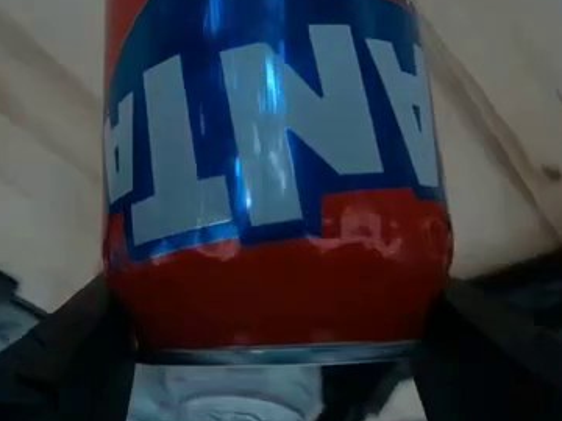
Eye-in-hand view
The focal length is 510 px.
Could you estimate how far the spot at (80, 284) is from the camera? 36.1 centimetres, roughly.
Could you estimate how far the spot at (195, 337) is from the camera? 7.6 centimetres, roughly.
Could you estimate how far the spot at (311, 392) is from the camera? 20.8 centimetres, roughly.
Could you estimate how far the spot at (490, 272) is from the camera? 33.3 centimetres, roughly.
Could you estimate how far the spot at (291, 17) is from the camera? 7.7 centimetres, roughly.
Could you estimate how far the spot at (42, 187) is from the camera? 28.6 centimetres, roughly.
